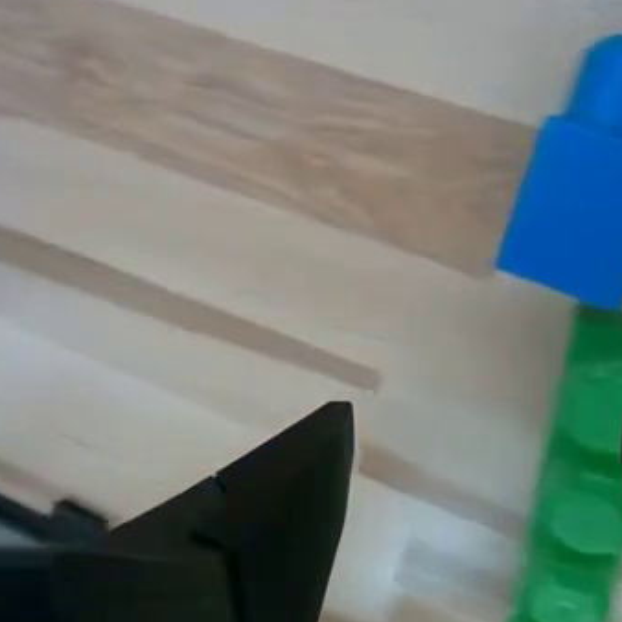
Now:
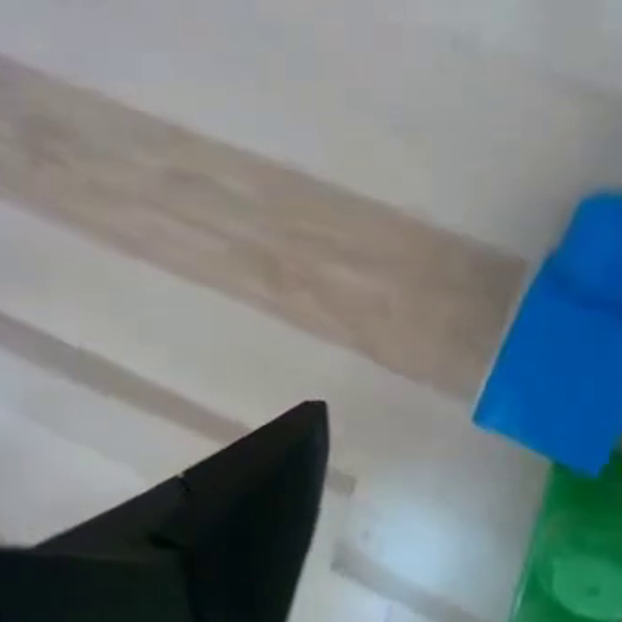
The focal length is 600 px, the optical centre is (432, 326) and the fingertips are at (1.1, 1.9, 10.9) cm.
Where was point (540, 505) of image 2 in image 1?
[563, 360]
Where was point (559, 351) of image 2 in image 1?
[574, 187]
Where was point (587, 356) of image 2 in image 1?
[601, 188]
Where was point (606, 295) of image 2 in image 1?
[616, 129]
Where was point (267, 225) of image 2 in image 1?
[292, 122]
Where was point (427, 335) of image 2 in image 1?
[448, 215]
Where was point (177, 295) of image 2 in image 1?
[210, 204]
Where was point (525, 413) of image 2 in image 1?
[546, 253]
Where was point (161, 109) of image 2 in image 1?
[188, 15]
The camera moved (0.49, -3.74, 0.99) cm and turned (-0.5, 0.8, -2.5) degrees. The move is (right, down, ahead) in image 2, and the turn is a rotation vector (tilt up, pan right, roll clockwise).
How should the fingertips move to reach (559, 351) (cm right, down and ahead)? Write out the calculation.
Same point in image 1: (574, 187)
Lens distortion: small
Without the rotation = (574, 187) rotated by (0.5, -0.8, 2.5) degrees = (571, 188)
Disparity in y = 188 − 351 = -163 px
Pixels from centre = 188 − 326 = -138 px
Depth = (focal length × move down − pixels from centre × move ahead) ÷ disparity = (600 × (-3.74) − (-138) × 0.99) ÷ (-163) = (-2244 − (-136.62)) ÷ (-163) = -2107.38 ÷ (-163) = 12.9 cm
Right of the camera = (x − centre x) × depth ÷ focal length = (559 − 432) × 12.9 ÷ 600 = 2.7 cm
Down from the camera = (y − centre y) × depth ÷ focal length = (351 − 326) × 12.9 ÷ 600 = 0.5 cm
From the fingertips = (right, down, depth) − fingertips = (2.7, 0.5, 12.9) − (1.1, 1.9, 10.9) = (1.6, -1.4, 2.0) cm
Between the fingers? no
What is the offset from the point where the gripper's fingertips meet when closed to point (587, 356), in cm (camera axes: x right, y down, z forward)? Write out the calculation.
Same point in image 1: (601, 188)
Lens distortion: small
Without the rotation = (601, 188) rotated by (0.5, -0.8, 2.5) degrees = (598, 190)
Disparity in y = 190 − 356 = -166 px
Pixels from centre = 190 − 326 = -136 px
Depth = (focal length × move down − pixels from centre × move ahead) ÷ disparity = (600 × (-3.74) − (-136) × 0.99) ÷ (-166) = (-2244 − (-134.64)) ÷ (-166) = -2109.36 ÷ (-166) = 12.7 cm
Right of the camera = (x − centre x) × depth ÷ focal length = (587 − 432) × 12.7 ÷ 600 = 3.3 cm
Down from the camera = (y − centre y) × depth ÷ focal length = (356 − 326) × 12.7 ÷ 600 = 0.6 cm
From the fingertips = (right, down, depth) − fingertips = (3.3, 0.6, 12.7) − (1.1, 1.9, 10.9) = (2.2, -1.3, 1.8) cm
Between the fingers? no
